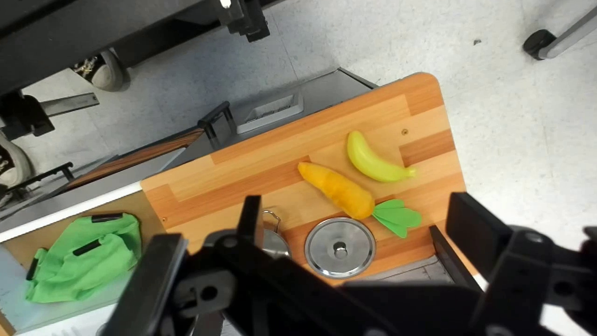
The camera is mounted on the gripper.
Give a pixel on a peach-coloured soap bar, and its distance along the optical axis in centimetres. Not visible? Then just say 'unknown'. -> unknown
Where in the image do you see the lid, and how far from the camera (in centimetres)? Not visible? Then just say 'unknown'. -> column 340, row 248, 45.9 cm
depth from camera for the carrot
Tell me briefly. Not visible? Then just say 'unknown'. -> Maybe 41.1 cm.
